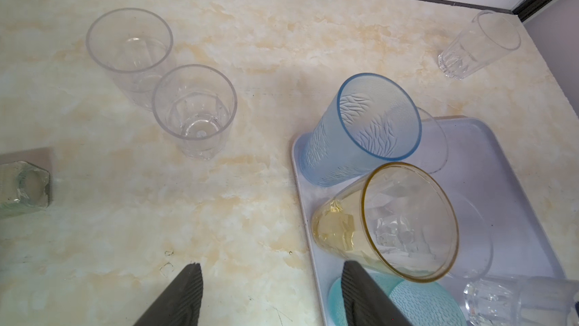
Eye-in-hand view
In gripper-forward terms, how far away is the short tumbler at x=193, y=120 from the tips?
23.5 cm
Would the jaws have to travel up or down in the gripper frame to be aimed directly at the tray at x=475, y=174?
Down
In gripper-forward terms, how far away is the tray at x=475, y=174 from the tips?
25.3 cm
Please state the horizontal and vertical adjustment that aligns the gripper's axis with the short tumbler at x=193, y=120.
Left by 10.3 cm, then down by 2.2 cm
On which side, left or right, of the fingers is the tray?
Right
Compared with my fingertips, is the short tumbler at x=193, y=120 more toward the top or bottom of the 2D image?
Top
